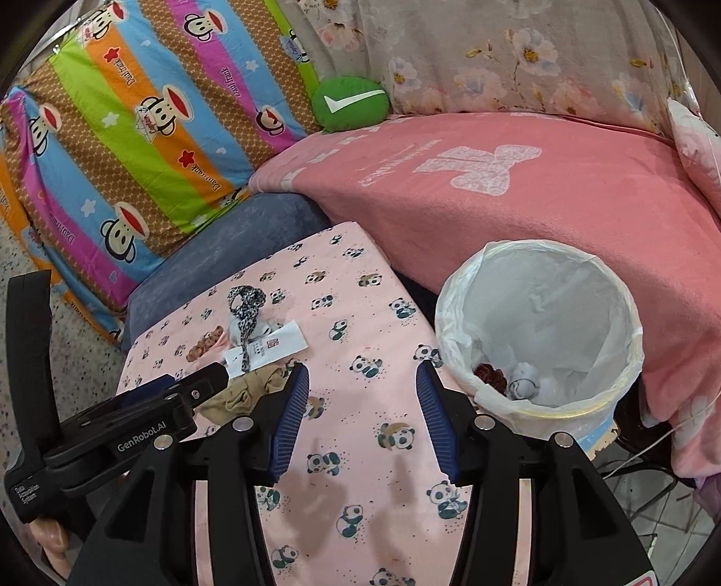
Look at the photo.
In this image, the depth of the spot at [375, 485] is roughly 207 millimetres.
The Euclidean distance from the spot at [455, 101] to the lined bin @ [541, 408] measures 1098 millimetres.
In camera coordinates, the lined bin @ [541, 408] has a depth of 190 millimetres.
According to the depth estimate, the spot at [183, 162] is 762 millimetres from the camera.
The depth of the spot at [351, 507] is 197 millimetres.
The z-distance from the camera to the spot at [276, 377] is 301 millimetres.
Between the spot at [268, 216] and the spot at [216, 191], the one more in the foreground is the spot at [268, 216].
